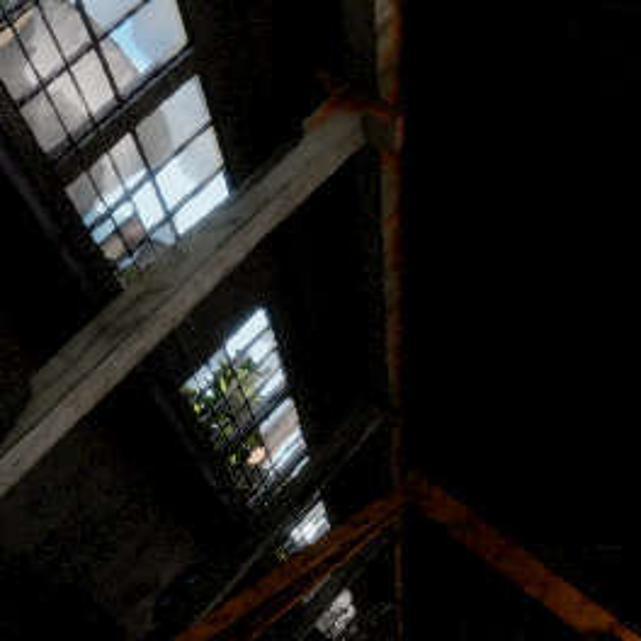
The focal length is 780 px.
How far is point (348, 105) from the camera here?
943 cm

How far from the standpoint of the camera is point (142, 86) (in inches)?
426

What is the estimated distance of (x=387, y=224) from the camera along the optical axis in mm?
11443

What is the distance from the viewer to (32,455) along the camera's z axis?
7.79 m

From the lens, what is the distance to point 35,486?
13238 millimetres

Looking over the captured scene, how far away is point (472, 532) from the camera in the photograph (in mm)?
14503

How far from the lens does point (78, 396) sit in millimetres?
7904

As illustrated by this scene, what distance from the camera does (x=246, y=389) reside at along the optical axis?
33863 mm

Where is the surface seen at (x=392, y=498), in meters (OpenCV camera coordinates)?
(1.36, 3.50, 14.58)

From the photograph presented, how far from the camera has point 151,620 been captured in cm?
2052
